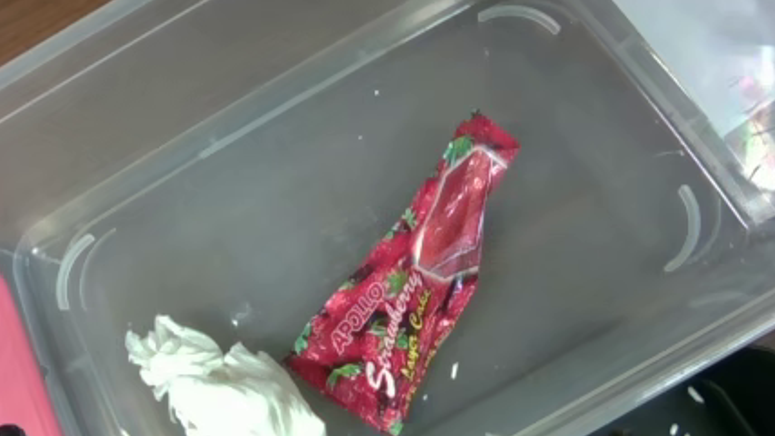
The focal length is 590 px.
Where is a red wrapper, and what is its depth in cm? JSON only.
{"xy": [368, 342], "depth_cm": 24.2}
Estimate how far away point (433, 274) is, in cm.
24.4
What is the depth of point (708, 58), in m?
0.22
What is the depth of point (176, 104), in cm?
25.7
